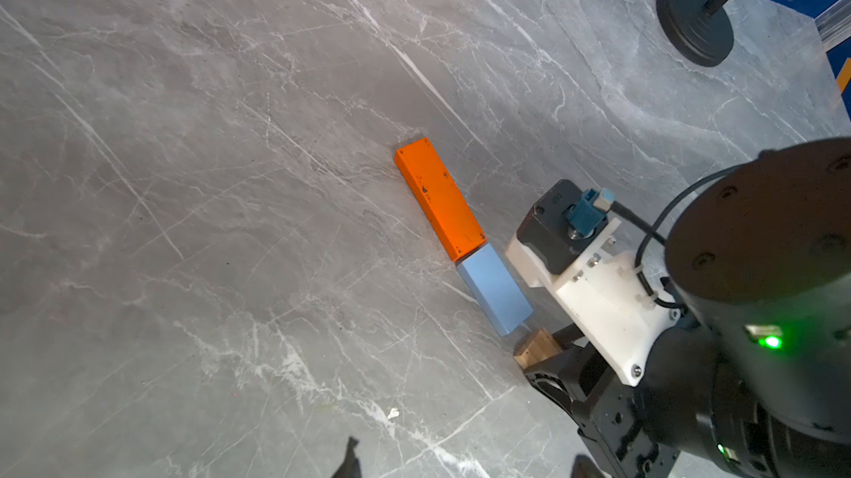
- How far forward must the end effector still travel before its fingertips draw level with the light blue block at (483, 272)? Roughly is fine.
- approx. 19 cm
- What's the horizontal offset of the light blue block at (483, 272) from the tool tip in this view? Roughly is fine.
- right 1 cm
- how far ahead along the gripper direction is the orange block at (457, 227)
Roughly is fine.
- approx. 20 cm
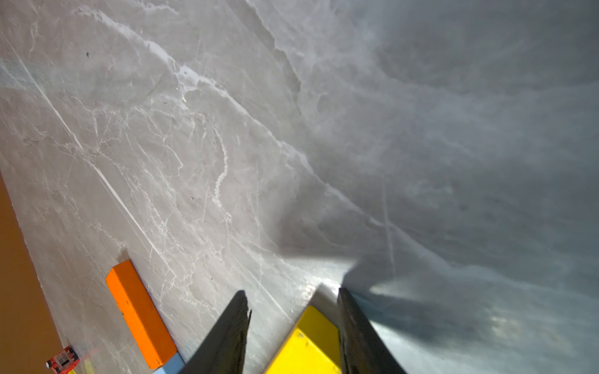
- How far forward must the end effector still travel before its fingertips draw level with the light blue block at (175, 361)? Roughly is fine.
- approx. 3 cm
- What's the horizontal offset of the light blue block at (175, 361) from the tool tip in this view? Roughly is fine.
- left 10 cm
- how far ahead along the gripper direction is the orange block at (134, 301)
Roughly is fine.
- approx. 6 cm
